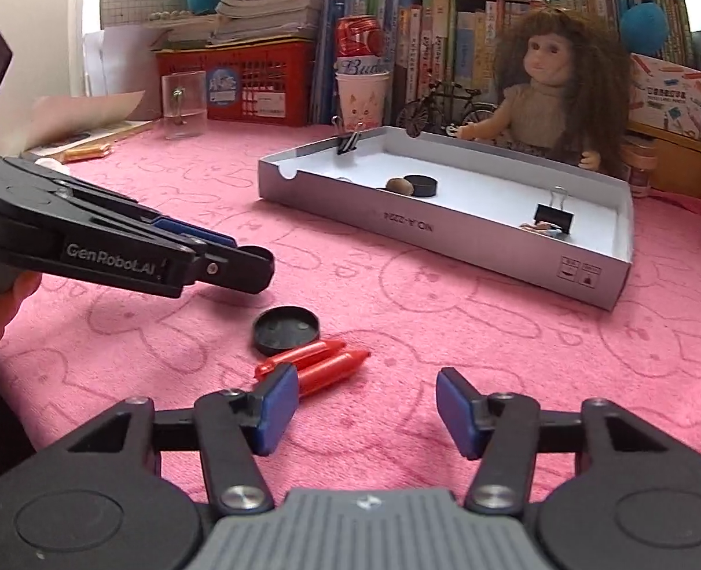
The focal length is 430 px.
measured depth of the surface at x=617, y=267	225 millimetres
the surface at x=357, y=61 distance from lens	549 millimetres
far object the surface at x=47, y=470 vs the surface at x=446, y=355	the surface at x=446, y=355
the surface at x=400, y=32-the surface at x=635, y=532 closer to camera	the surface at x=635, y=532
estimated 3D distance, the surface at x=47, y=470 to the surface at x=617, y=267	276 millimetres
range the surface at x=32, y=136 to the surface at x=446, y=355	720 millimetres
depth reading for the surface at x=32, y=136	540 millimetres
